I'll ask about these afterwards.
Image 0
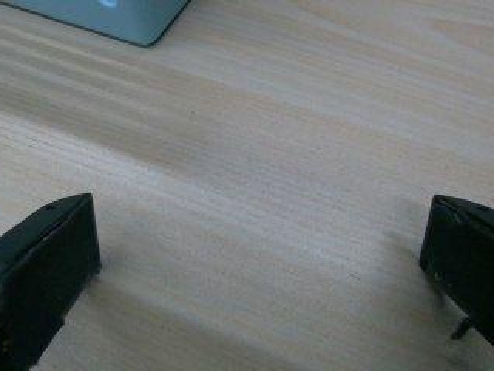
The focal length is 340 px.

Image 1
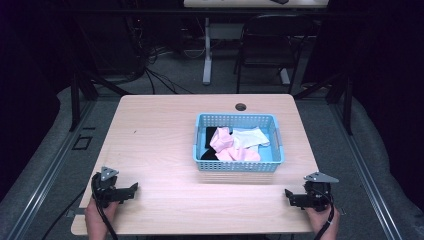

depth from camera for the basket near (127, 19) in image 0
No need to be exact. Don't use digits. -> Twelve centimetres.
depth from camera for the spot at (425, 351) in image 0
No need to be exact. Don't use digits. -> Nine centimetres.
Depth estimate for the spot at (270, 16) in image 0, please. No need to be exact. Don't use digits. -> Fifteen centimetres.
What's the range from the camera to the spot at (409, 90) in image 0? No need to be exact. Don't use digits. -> Thirteen centimetres.
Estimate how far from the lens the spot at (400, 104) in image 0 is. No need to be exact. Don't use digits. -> Thirteen centimetres.
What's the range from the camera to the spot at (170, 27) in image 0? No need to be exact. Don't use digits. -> Fourteen centimetres.
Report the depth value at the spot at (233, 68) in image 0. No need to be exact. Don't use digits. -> Thirteen centimetres.
